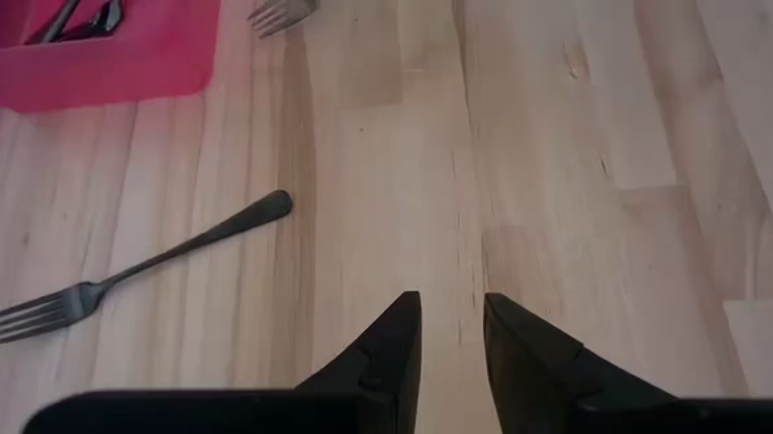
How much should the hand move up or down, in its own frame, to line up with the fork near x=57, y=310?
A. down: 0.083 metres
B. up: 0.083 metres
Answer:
A
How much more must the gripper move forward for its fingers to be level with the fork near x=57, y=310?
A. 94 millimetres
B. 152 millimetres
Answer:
B
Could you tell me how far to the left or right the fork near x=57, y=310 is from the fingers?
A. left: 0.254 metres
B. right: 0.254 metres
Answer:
A
